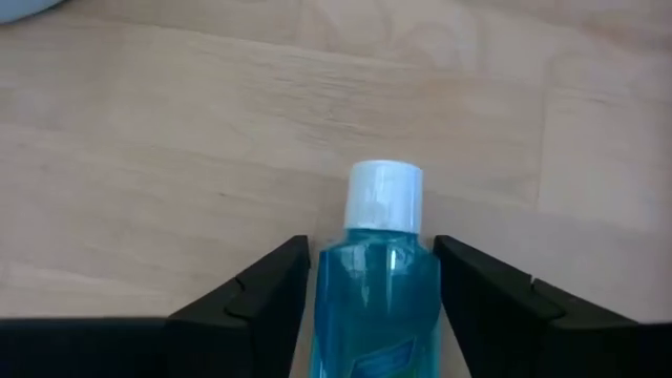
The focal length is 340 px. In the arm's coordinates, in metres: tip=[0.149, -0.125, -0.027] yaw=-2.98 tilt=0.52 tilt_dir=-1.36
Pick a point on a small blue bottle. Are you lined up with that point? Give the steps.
Small blue bottle: pixel (375, 261)
Spot straight below the gripper: (370, 247)
Offset right in the picture ≈ 0.000 m
Offset up in the picture ≈ -0.004 m
Picture right, in the arm's axes = (cos(yaw), sin(yaw)) = (cos(-2.98), sin(-2.98)) = (-0.987, -0.161)
Picture up, in the arm's axes = (-sin(yaw), cos(yaw)) = (0.161, -0.987)
Move = offset right × picture right + offset up × picture up = 0.000 × (-0.987, -0.161) + (-0.004) × (0.161, -0.987) = (-0.001, 0.004) m
Target = tip + move = (0.149, -0.125) + (-0.001, 0.004) = (0.148, -0.121) m
Distance to move = √((-0.001)² + 0.004²) = 0.004 m
Lined up (within 0.02 m)? 0.004 < 0.02, so yes
